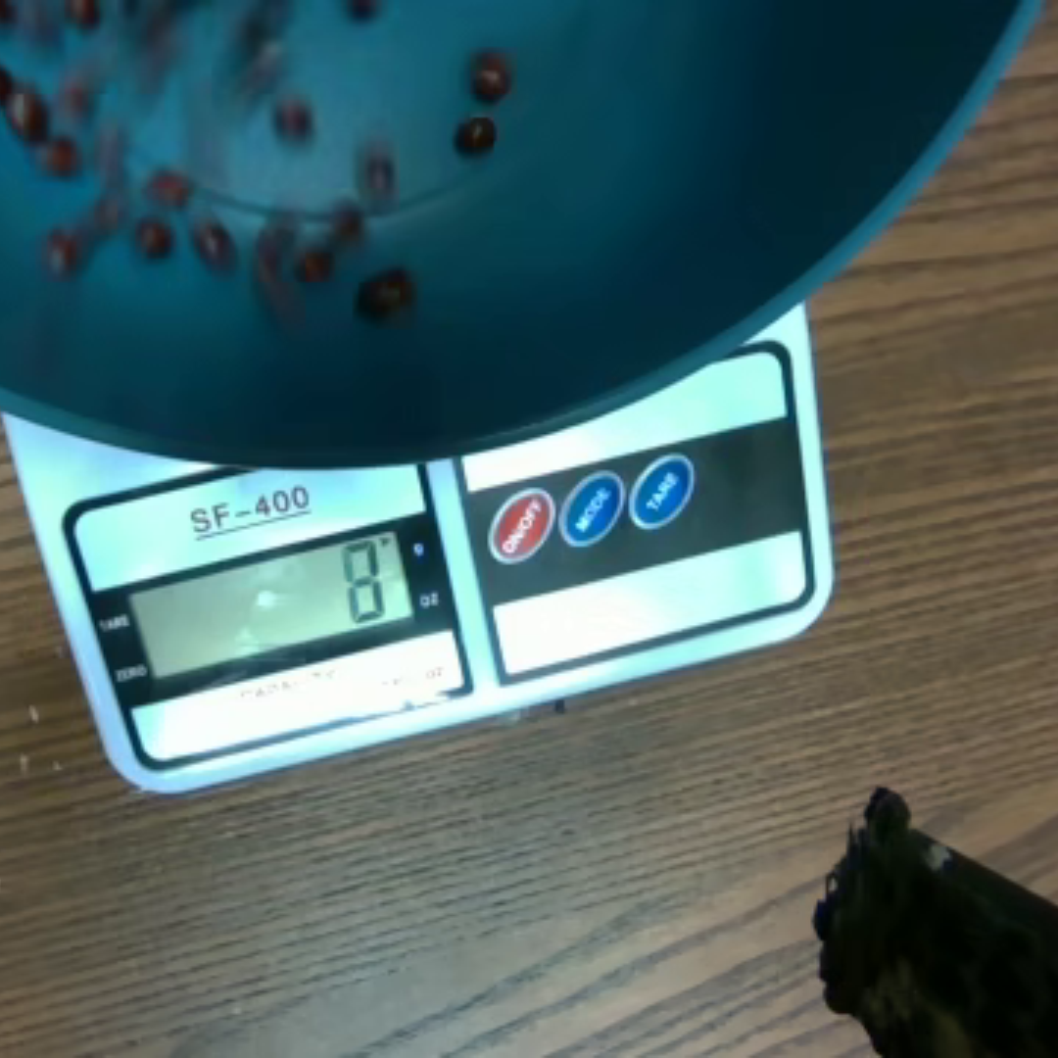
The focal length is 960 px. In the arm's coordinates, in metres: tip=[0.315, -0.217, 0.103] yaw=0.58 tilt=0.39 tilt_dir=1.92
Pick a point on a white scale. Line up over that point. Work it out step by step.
White scale: pixel (318, 612)
Where the gripper would land: (355, 666)
Error right in the image ≈ -0.007 m
Error up in the image ≈ 0.012 m
Image right, in the arm's axes = (cos(yaw), sin(yaw)) = (cos(0.58), sin(0.58)) = (0.836, 0.548)
Image up, in the arm's axes = (-sin(yaw), cos(yaw)) = (-0.548, 0.836)
Move = error right * image right + error up * image up = -0.007 * (0.836, 0.548) + 0.012 * (-0.548, 0.836) = (-0.012, 0.006) m
Goal = tip + move = (0.315, -0.217) + (-0.012, 0.006) = (0.303, -0.211) m
Length of the move = sqrt((-0.012)^2 + 0.006^2) = 0.013 m
Lined up before the move (within 0.02 m)? 0.013 < 0.02, so yes
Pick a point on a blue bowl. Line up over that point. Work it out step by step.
Blue bowl: pixel (730, 130)
Where the gripper would land: (355, 666)
Error right in the image ≈ 0.054 m
Error up in the image ≈ 0.091 m
Image right, in the arm's axes = (cos(yaw), sin(yaw)) = (cos(0.58), sin(0.58)) = (0.836, 0.548)
Image up, in the arm's axes = (-sin(yaw), cos(yaw)) = (-0.548, 0.836)
Move = error right * image right + error up * image up = 0.054 * (0.836, 0.548) + 0.091 * (-0.548, 0.836) = (-0.005, 0.106) m
Goal = tip + move = (0.315, -0.217) + (-0.005, 0.106) = (0.310, -0.111) m
Length of the move = sqrt((-0.005)^2 + 0.106^2) = 0.106 m
Lined up before the move (within 0.02 m)? 0.106 >= 0.02, so no
